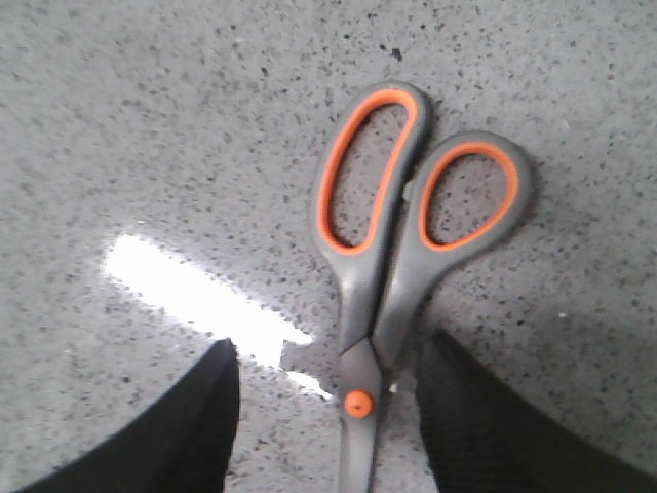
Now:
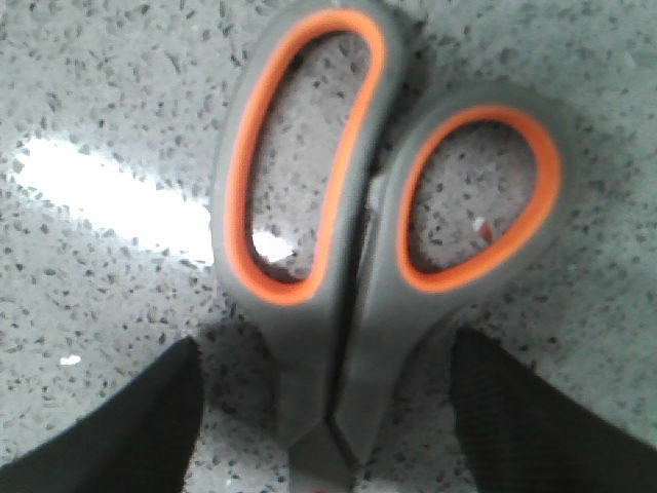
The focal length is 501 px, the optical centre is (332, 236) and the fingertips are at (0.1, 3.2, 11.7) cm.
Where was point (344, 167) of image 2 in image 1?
[390, 175]
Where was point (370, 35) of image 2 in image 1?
[409, 104]
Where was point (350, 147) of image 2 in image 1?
[393, 163]
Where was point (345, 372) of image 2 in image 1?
[382, 303]
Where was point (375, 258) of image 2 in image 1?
[405, 229]
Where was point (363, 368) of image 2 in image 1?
[394, 298]
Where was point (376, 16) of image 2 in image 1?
[413, 94]
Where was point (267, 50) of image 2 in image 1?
[350, 112]
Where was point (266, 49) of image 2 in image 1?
[349, 111]
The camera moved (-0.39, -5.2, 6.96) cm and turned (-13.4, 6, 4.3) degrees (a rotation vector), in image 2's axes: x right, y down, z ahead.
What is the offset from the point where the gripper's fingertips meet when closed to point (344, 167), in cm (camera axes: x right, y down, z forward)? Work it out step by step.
Match in image 1: (390, 175)
Lens distortion: small
Corrected for the turn = (390, 175) rotated by (13.4, -6, -4.3) degrees = (329, 49)
Parallax in y = 49 - 167 = -118 px
Pixels from centre = 49 - 236 = -187 px
Depth = (focal length * move down - pixels from centre * move ahead) / parallax = (501 * (-5.2) - (-187) * 6.96) / (-118) = (-2605.2 - (-1301.52)) / (-118) = -1303.68 / (-118) = 11.0 cm
Right of the camera = (x - centre x) * depth / focal length = (344 - 332) * 11.0 / 501 = 0.3 cm
Down from the camera = (y - centre y) * depth / focal length = (167 - 236) * 11.0 / 501 = -1.5 cm
From the fingertips = (right, down, depth) - fingertips = (0.3, -1.5, 11.0) - (0.1, 3.2, 11.7) = (0.2, -4.7, -0.7) cm
Is that point where the fingertips would close? no
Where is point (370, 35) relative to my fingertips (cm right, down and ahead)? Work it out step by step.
Match in image 1: (409, 104)
Lens distortion: small
Corrected for the turn = (409, 104) rotated by (13.4, -6, -4.3) degrees = (345, -34)
Parallax in y = -34 - 35 = -69 px
Pixels from centre = -34 - 236 = -270 px
Depth = (focal length * move down - pixels from centre * move ahead) / parallax = (501 * (-5.2) - (-270) * 6.96) / (-69) = (-2605.2 - (-1879.2)) / (-69) = -726 / (-69) = 10.5 cm
Right of the camera = (x - centre x) * depth / focal length = (370 - 332) * 10.5 / 501 = 0.8 cm
Down from the camera = (y - centre y) * depth / focal length = (35 - 236) * 10.5 / 501 = -4.2 cm
From the fingertips = (right, down, depth) - fingertips = (0.8, -4.2, 10.5) - (0.1, 3.2, 11.7) = (0.7, -7.4, -1.2) cm
Is that point where the fingertips would close? no
